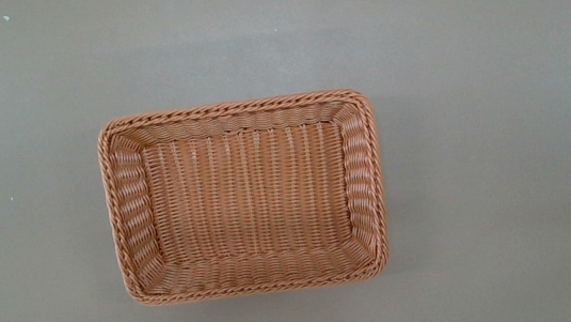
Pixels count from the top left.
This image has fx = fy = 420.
| the brown basket at (250,197) width across (inches) | 13.0 |
| depth reading for the brown basket at (250,197) (inches) | 22.4 |
